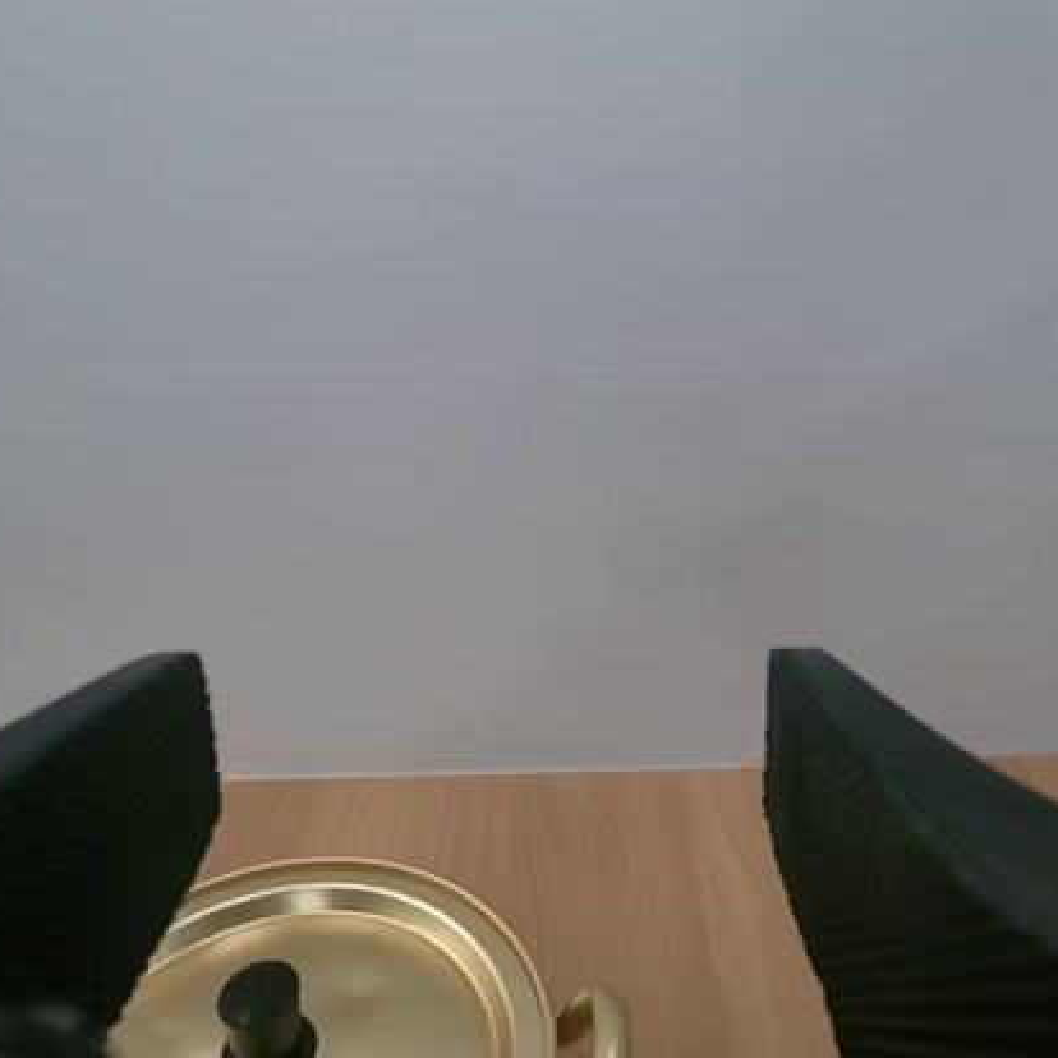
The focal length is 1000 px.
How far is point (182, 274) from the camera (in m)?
0.439
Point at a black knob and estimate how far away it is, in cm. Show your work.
Position in the image: (261, 1013)
Opposite edges: (218, 1009), (300, 1009)
Span in the image = 300 − 218 = 82 px
Real span ≈ 2.2 cm
Depth = focal length × real span / span in the image = 1000 × 2.2 / 82 = 26.8 cm
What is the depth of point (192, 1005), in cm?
30.7
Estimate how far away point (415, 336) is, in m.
0.453
